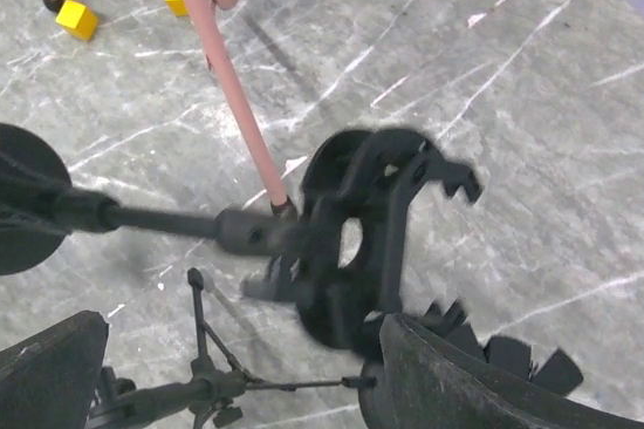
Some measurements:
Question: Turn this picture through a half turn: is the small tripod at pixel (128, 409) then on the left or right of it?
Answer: right

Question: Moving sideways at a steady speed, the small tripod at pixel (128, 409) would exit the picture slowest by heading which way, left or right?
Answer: right

